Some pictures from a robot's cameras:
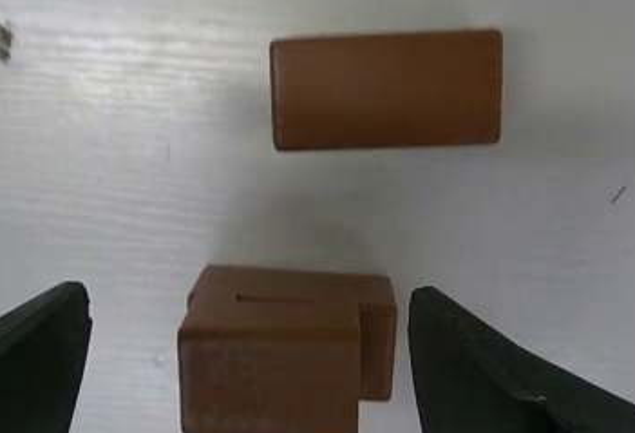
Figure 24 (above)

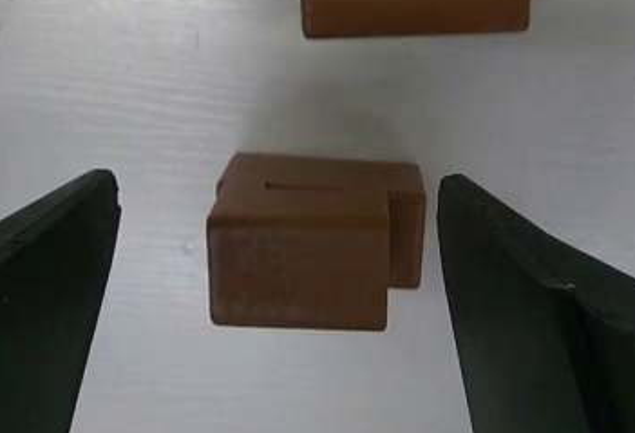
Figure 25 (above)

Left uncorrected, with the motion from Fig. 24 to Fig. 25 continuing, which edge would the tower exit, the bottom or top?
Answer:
Top.
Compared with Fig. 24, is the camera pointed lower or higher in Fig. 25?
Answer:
Lower.
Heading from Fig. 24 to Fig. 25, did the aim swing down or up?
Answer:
Down.
